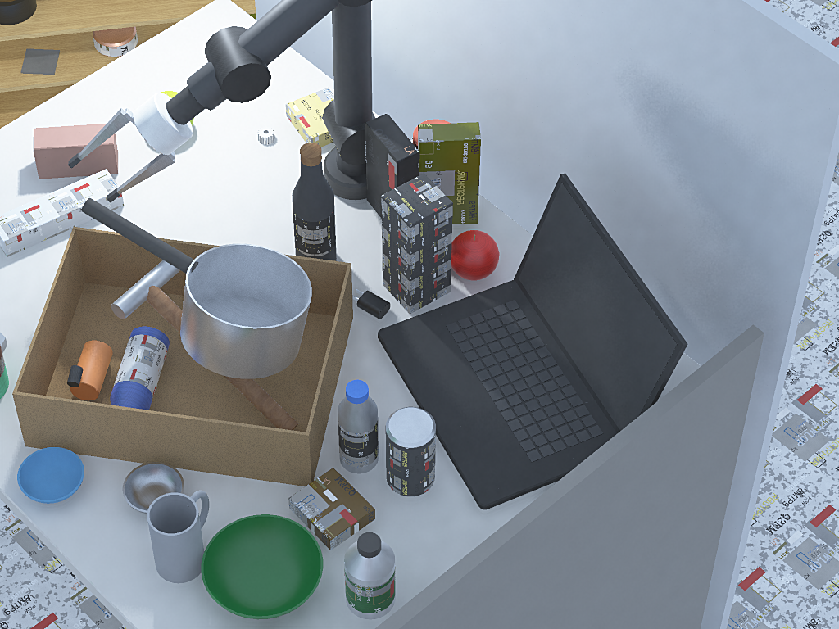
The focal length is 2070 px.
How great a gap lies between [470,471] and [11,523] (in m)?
1.200

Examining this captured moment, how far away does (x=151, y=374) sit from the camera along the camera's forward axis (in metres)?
2.854

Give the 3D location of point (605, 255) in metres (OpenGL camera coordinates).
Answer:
(0.253, 0.081, -2.812)

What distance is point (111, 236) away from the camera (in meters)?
2.924

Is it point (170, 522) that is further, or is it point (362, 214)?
point (362, 214)

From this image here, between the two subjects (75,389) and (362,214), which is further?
(362,214)

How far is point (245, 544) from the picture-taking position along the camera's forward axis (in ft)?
8.924

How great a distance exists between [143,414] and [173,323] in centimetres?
16.6

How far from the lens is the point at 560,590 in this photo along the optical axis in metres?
2.813

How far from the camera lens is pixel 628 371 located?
2800mm

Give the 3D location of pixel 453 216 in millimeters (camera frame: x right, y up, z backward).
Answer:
(51, 146, -3080)

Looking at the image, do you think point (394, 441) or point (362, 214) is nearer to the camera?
point (394, 441)

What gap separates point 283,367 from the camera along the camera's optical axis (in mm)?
2795

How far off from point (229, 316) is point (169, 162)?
0.823ft

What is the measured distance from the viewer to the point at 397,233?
2.884 m

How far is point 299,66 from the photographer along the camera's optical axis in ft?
10.845

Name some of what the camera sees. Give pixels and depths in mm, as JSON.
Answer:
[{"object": "box", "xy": [416, 242], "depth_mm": 2873}, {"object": "bowl", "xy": [151, 484], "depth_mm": 2792}]

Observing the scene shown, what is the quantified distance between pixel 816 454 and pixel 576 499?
1.247 metres
